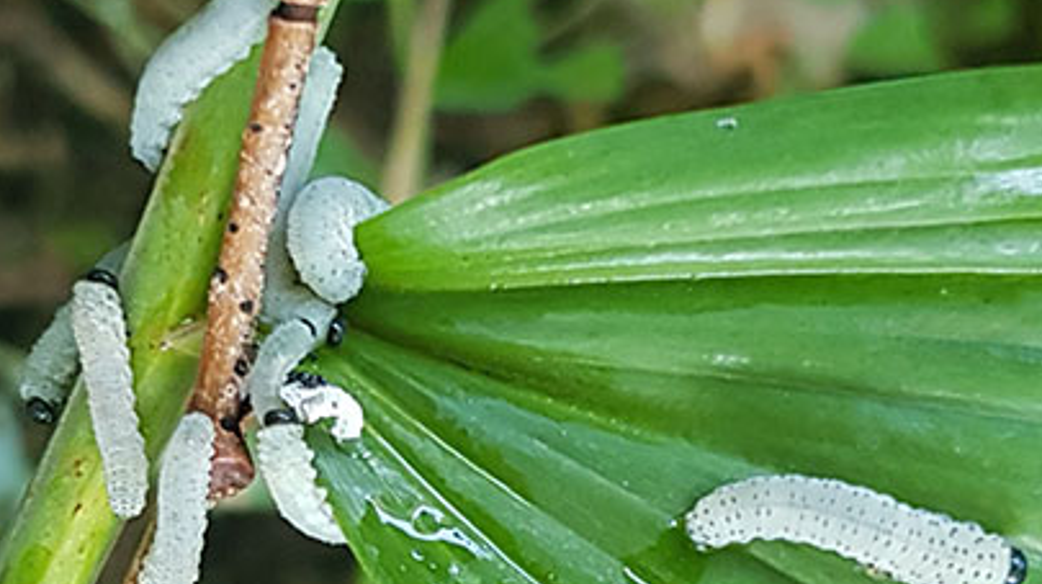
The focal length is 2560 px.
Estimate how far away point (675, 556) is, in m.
0.15
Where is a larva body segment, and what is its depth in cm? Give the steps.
Position in the image: (860, 533)
Opposite edges: (701, 500), (1027, 567)
Size in pixels = √((1027 - 701)² + (567 - 500)²) = 333 px
True size ≈ 1.9 cm
Distance from the camera = focal length × true size / size in pixels = 2560 × 1.9 / 333 = 14.6 cm
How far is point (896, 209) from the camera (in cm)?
14.9
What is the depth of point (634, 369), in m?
0.15
